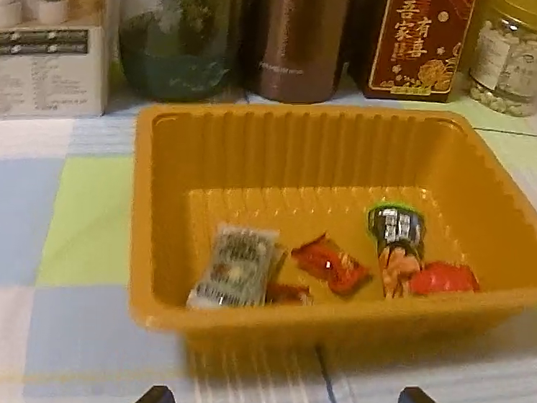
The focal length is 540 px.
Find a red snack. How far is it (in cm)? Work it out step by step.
Pixel: (320, 257)
Edges: (304, 244), (356, 287)
Span in pixels = √((356 - 304)² + (287 - 244)²) = 67 px
Actual span ≈ 4.6 cm
Depth = focal length · actual span / span in pixels = 540 · 4.6 / 67 = 37.1 cm
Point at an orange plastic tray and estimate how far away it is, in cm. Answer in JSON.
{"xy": [304, 172], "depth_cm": 43.0}
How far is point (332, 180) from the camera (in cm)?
44.0
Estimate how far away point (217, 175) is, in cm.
41.5
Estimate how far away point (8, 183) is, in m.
0.388
